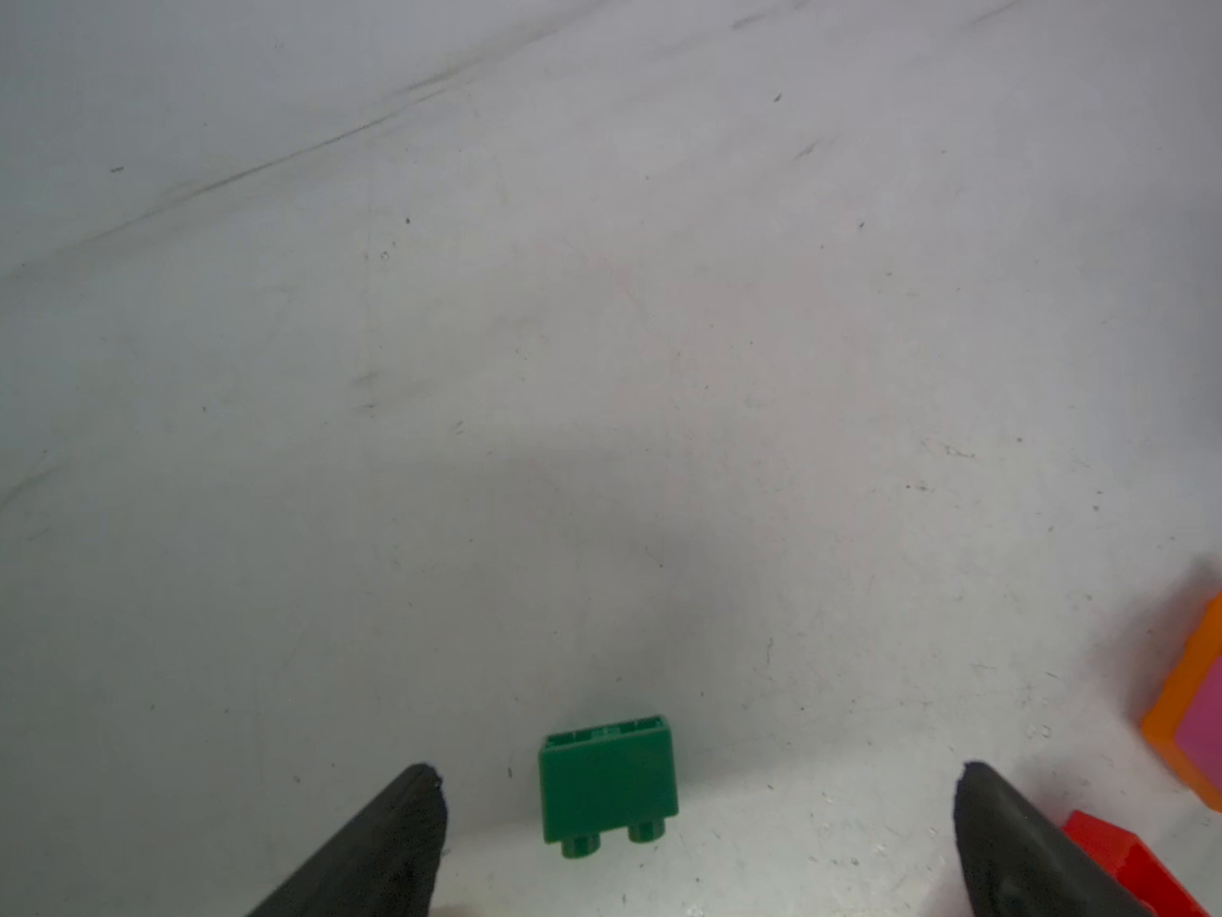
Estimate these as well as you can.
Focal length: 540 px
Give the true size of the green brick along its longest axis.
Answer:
Approximately 3.1 centimetres
